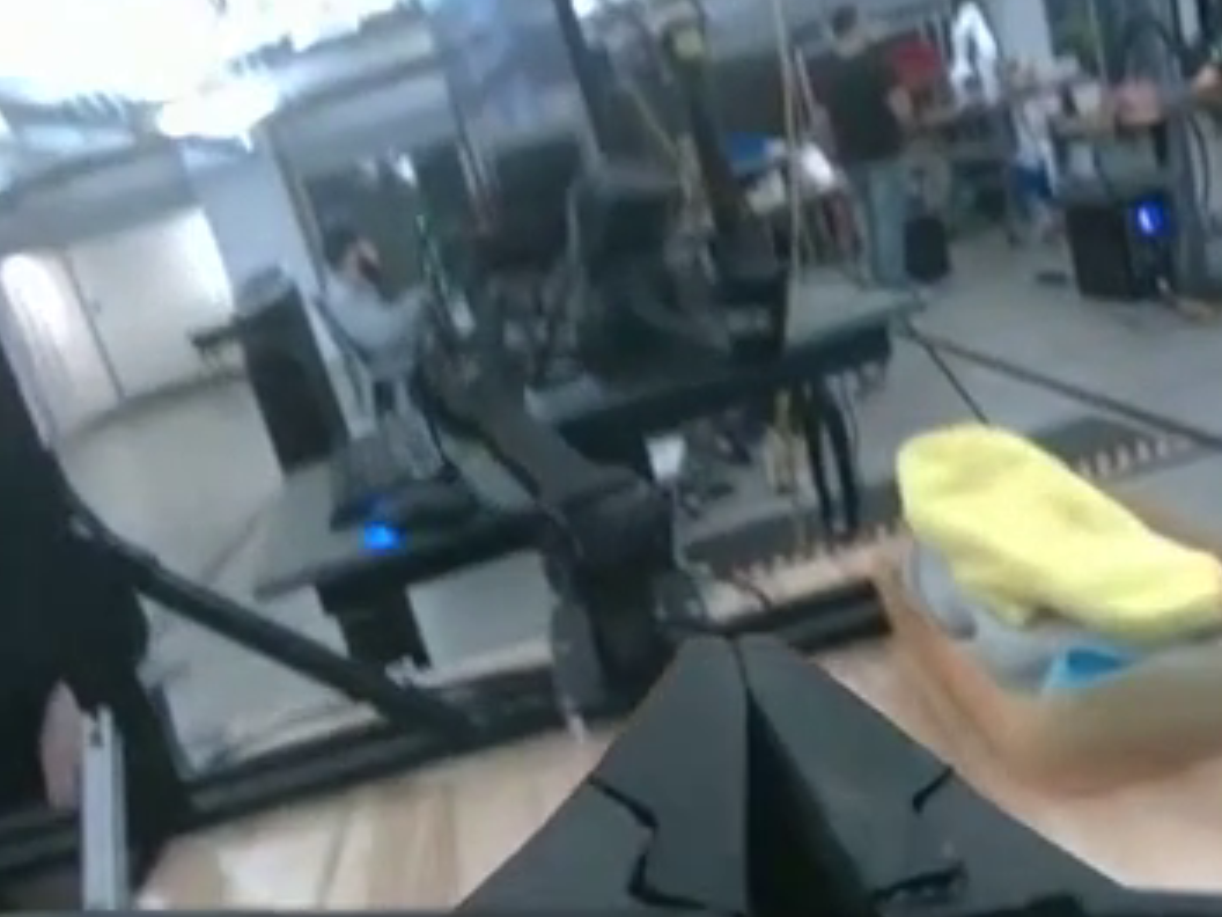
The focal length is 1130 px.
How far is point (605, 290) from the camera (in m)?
0.64
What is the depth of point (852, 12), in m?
4.49
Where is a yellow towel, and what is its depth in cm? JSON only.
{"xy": [1050, 550], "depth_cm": 61.7}
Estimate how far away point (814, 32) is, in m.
4.50
